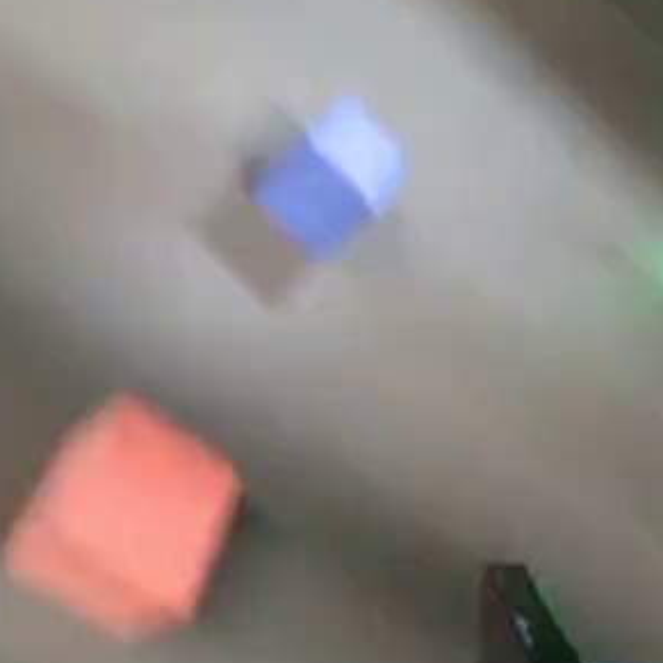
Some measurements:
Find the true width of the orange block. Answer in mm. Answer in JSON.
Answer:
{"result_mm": 77}
